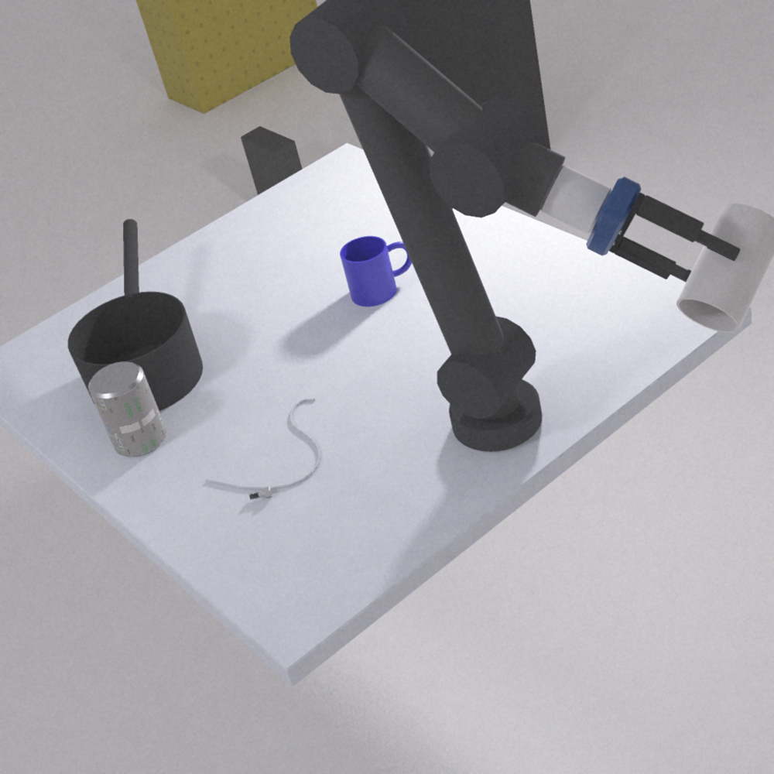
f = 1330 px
- What distance separates the surface at column 24, row 268 from the camera? Reply in plain English.
- The camera's distance to the surface at column 24, row 268 comes out to 13.0 ft.
- What distance separates the can @ column 128, row 409 from the camera? Reply in plain English.
- The camera's distance to the can @ column 128, row 409 comes out to 5.7 ft.
- What distance separates the mug @ column 371, row 269 from the camera? Reply in plain English.
- The camera's distance to the mug @ column 371, row 269 comes out to 6.2 ft.
- What distance separates the bolt @ column 261, row 494 from the camera? Reply in plain English.
- The camera's distance to the bolt @ column 261, row 494 comes out to 5.4 ft.
- What distance separates the pot @ column 139, row 334 from the camera? Reply in plain English.
- The camera's distance to the pot @ column 139, row 334 comes out to 6.4 ft.
- What distance separates the surface at column 419, row 42 from the camera? Reply in plain English.
- The camera's distance to the surface at column 419, row 42 comes out to 12.8 ft.
- please estimate depth for the surface at column 747, row 528
Reply in plain English.
- Along the camera's viewing axis, the surface at column 747, row 528 is 8.5 ft out.
- Guess how far the surface at column 104, row 294 is from the lens. Reply in plain English.
- The surface at column 104, row 294 is at a depth of 6.9 ft.
